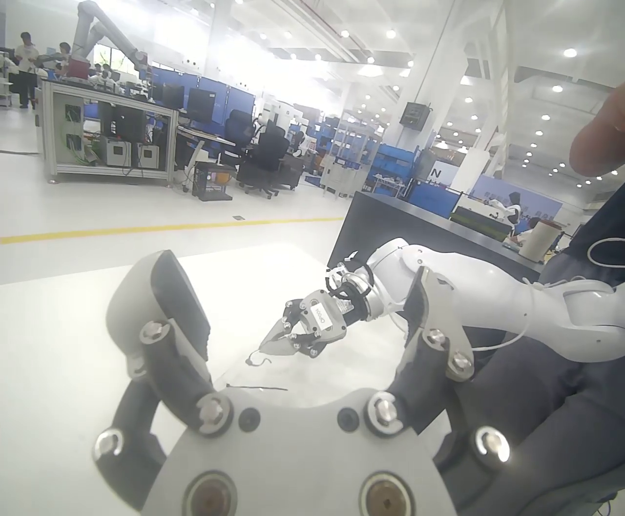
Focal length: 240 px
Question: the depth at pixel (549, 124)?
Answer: 5.36 meters.

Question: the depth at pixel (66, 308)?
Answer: 0.39 meters.

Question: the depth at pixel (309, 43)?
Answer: 6.51 meters.

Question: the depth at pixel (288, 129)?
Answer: 4.61 meters.

